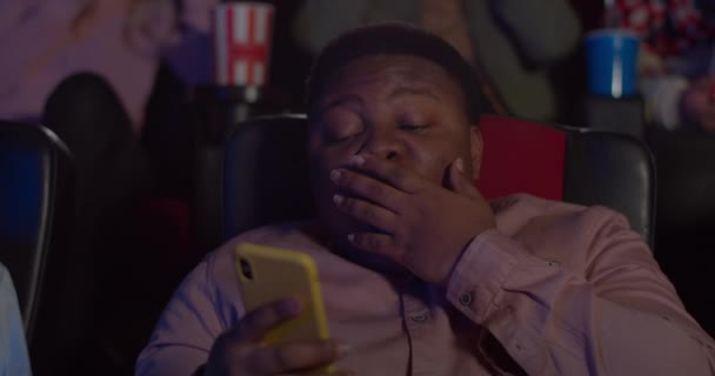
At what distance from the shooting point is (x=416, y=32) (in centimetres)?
116

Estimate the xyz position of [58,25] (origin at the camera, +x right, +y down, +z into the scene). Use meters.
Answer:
(-0.90, -0.49, 2.27)

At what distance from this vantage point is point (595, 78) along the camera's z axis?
2051 mm

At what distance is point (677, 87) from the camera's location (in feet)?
6.59

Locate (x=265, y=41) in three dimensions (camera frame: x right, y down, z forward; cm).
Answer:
(-26, -41, 212)

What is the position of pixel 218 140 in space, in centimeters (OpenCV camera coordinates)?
(-36, -12, 198)

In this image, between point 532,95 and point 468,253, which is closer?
point 468,253

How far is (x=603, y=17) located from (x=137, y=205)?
1.51m

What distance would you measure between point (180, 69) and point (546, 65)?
1130 millimetres

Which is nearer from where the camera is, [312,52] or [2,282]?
[2,282]

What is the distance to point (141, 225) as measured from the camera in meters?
2.03

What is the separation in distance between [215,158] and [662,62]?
1310 mm

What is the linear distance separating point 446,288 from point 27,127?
64cm

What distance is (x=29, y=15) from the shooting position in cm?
227

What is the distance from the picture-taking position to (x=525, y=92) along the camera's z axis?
219 centimetres

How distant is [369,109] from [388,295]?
246 mm

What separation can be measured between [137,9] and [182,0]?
0.16 metres

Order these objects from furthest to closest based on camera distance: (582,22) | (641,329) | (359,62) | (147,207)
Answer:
1. (582,22)
2. (147,207)
3. (359,62)
4. (641,329)

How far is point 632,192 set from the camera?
1186mm

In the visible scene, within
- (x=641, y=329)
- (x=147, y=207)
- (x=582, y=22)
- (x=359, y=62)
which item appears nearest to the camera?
(x=641, y=329)

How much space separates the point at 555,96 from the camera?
225 centimetres

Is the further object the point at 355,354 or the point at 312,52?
the point at 312,52

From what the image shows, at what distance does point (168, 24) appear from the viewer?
7.69 ft
